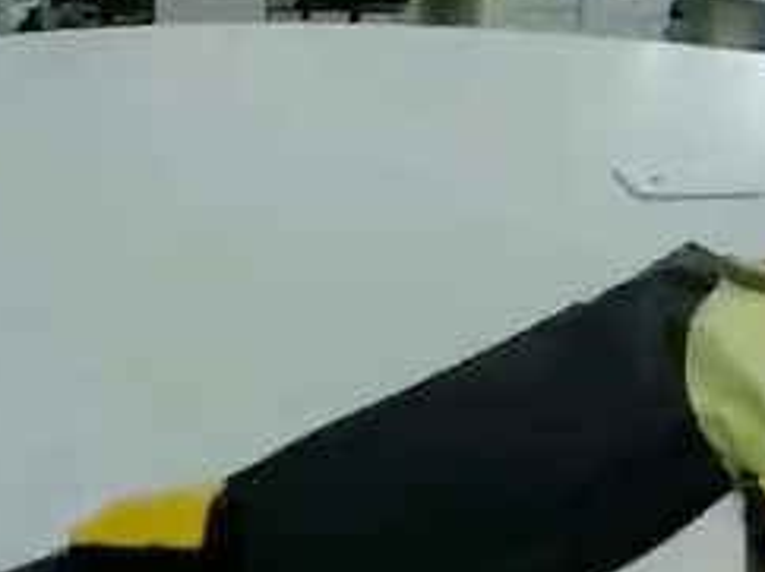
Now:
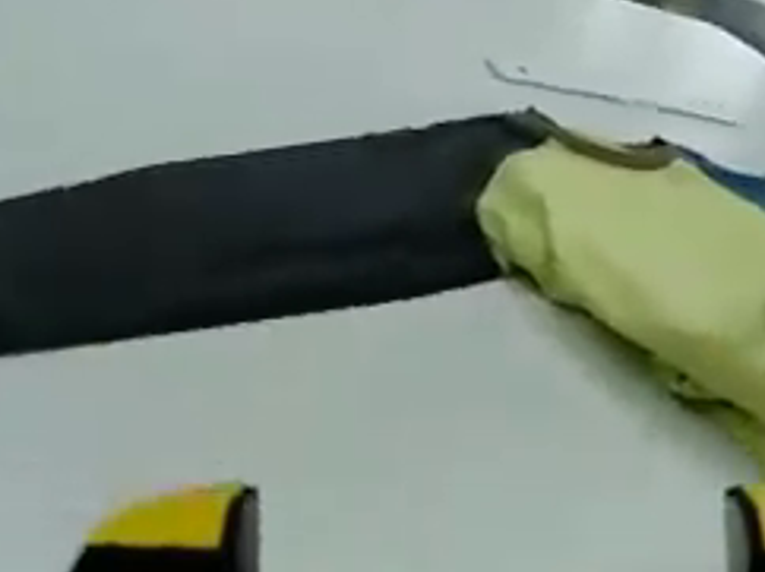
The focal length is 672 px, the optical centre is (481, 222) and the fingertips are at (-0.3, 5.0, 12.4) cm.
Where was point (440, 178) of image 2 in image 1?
[645, 374]
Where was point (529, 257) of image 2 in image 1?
[759, 461]
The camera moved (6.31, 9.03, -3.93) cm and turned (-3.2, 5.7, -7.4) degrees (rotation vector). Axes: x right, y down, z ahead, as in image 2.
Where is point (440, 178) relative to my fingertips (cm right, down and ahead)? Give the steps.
In image 1: (645, 374)
Lens distortion: small
With the camera's turn undone = (645, 374) rotated by (3.2, -5.7, 7.4) degrees = (557, 348)
Parallax in y = 348 - 178 = 170 px
Pixels from centre = 348 - 222 = 126 px
Depth = (focal length * move down - pixels from centre * move ahead) / parallax = (672 * 9.03 - 126 * (-3.93)) / 170 = (6068.16 - (-495.18)) / 170 = 6563.34 / 170 = 38.6 cm
Right of the camera = (x - centre x) * depth / focal length = (440 - 481) * 38.6 / 672 = -2.4 cm
Down from the camera = (y - centre y) * depth / focal length = (178 - 222) * 38.6 / 672 = -2.5 cm
Offset = (right, down, depth) - fingertips = (-2.4, -2.5, 38.6) - (-0.3, 5.0, 12.4) = (-2.1, -7.5, 26.2) cm
Between the fingers? no
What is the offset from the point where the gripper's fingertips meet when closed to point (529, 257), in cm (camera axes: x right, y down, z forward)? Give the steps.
In image 1: (759, 461)
Lens distortion: too large to triangulate
Estimated depth: about 32.2 cm
Right of the camera = (x - centre x) * depth / focal length = (529 - 481) * 32.2 / 672 = 2.3 cm
Down from the camera = (y - centre y) * depth / focal length = (257 - 222) * 32.2 / 672 = 1.7 cm
Offset = (right, down, depth) - fingertips = (2.3, 1.7, 32.2) - (-0.3, 5.0, 12.4) = (2.6, -3.3, 19.8) cm
Between the fingers? no
